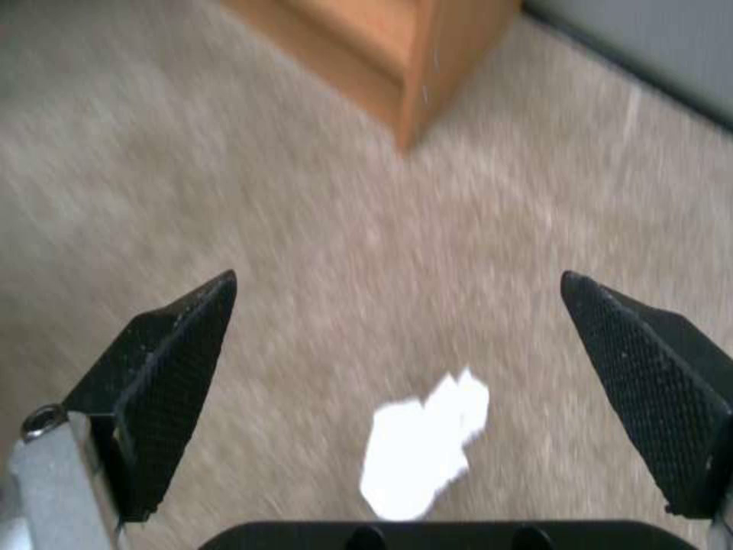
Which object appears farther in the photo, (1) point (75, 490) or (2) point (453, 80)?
(2) point (453, 80)

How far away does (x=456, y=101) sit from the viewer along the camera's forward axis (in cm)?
37.1

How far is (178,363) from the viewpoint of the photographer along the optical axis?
3.42 inches

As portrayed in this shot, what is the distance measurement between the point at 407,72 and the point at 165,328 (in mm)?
251

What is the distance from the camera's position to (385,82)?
31.7 cm

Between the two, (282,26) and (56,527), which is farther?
(282,26)

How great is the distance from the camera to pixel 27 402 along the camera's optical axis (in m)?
0.225

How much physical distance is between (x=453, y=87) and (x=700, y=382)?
12.84 inches

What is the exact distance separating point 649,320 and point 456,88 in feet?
1.053

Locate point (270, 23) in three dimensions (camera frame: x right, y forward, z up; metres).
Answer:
(-0.094, 0.358, 0.184)

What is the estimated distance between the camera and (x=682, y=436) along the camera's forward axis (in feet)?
0.251

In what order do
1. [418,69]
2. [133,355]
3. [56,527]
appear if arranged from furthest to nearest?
[418,69] > [133,355] > [56,527]

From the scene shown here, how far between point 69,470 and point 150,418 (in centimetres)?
1.7

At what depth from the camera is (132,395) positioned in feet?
0.236

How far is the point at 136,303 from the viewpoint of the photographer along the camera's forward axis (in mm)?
255

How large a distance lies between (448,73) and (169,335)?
313 mm

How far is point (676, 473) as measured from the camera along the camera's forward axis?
0.078 m

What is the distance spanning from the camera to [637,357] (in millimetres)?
88

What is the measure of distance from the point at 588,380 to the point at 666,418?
217mm

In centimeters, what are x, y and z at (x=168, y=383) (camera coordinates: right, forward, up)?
(-4.5, 8.3, -1.9)

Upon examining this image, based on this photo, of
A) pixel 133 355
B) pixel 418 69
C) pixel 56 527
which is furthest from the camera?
pixel 418 69

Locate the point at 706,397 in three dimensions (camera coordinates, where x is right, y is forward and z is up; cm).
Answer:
(6.7, 7.1, -1.8)
